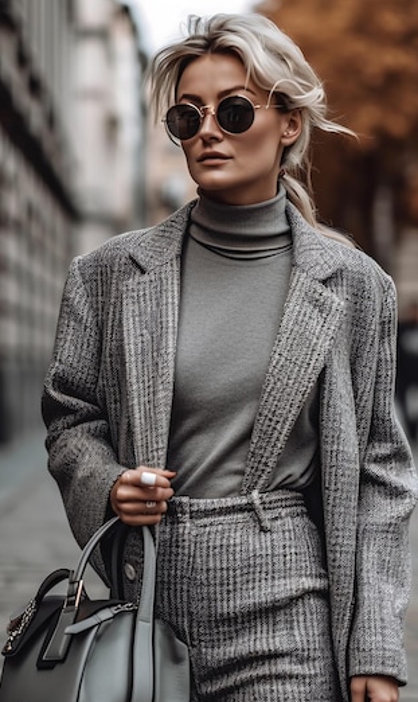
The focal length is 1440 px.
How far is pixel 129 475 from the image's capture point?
2.15 meters

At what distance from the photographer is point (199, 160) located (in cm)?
230

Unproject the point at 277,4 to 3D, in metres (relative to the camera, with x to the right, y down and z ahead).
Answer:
(1.33, -6.73, 28.16)

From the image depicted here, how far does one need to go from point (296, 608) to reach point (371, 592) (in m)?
0.12

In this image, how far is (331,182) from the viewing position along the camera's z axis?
99.2ft

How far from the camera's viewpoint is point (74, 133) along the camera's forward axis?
32.8 meters

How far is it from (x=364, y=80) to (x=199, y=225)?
970 inches

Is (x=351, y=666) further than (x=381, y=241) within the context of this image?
No

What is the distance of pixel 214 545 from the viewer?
2207 mm

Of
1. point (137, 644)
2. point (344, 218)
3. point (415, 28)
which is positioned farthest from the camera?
point (344, 218)

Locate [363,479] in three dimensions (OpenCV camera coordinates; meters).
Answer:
(0.25, 0.21, 2.36)

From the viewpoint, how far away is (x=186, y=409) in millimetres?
2259

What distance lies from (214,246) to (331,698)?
74cm

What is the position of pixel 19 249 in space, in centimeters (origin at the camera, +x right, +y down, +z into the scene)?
(-263, -141, 2006)

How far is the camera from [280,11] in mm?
27702

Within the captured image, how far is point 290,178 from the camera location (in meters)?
2.50

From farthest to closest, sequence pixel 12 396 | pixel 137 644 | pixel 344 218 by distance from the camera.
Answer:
pixel 344 218
pixel 12 396
pixel 137 644

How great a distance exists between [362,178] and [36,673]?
29.5m

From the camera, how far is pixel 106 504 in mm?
2210

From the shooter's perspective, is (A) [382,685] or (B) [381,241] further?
(B) [381,241]

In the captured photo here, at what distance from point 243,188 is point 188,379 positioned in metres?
0.32

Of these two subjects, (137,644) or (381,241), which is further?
(381,241)

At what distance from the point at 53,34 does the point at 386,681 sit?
24557 millimetres
